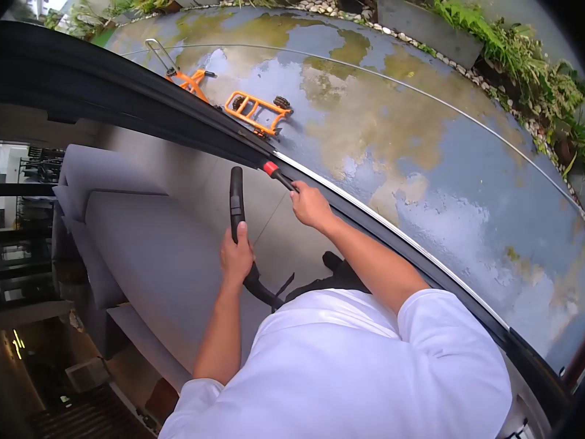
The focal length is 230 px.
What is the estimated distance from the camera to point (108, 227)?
3.733 ft

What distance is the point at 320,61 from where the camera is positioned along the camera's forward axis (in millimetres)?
1551

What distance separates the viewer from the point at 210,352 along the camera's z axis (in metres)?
0.36

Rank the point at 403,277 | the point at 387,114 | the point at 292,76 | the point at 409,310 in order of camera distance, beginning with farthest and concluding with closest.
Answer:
1. the point at 292,76
2. the point at 387,114
3. the point at 403,277
4. the point at 409,310

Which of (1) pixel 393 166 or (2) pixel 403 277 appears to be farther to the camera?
(1) pixel 393 166

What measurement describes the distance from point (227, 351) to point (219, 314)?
7.7cm

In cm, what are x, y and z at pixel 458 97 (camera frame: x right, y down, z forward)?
(136.8, -99.6, 124.5)

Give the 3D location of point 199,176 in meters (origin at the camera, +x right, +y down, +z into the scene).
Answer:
(-0.809, -0.384, 1.827)

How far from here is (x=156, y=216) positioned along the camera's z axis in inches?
59.65

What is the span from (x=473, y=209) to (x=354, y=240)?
149.7cm

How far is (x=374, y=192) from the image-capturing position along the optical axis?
1455mm

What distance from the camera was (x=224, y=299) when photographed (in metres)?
0.40

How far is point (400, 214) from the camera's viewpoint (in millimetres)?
1399

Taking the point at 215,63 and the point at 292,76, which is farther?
the point at 215,63

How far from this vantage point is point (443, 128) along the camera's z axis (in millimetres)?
1323

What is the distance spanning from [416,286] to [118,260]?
1.63 m

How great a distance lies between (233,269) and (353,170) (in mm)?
1271

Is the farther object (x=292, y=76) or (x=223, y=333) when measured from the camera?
(x=292, y=76)

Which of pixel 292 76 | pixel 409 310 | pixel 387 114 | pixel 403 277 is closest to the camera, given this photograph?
pixel 409 310

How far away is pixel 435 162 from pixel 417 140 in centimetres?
20.9

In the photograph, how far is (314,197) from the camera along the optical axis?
482mm

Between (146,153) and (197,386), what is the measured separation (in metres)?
1.85

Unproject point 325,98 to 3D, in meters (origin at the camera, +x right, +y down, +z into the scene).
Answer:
(0.266, -0.939, 1.550)
